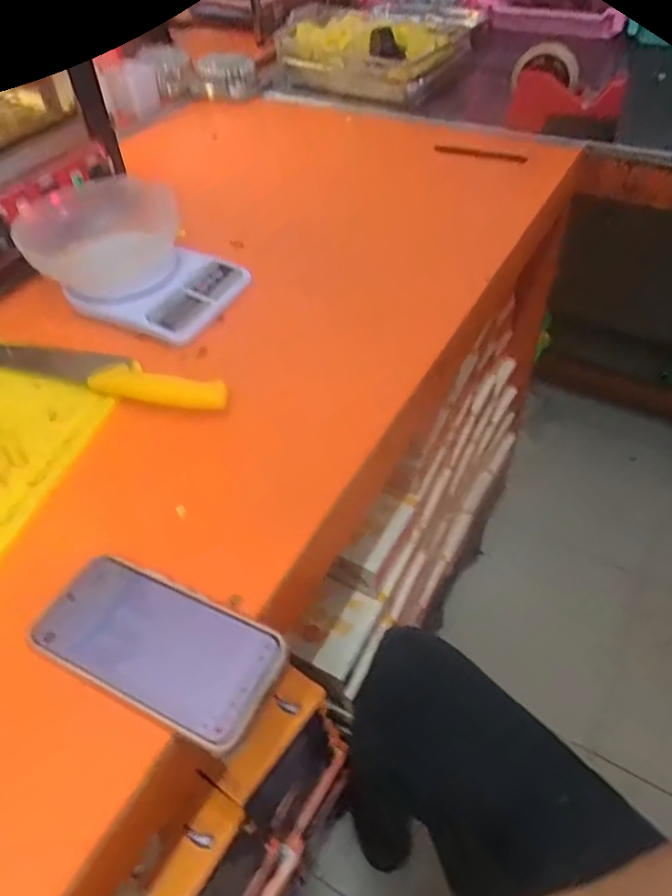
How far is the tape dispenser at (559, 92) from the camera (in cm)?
87.0
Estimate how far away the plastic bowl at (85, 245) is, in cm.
70.4
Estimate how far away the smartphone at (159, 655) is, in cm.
40.6
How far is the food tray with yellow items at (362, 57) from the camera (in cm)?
104.2
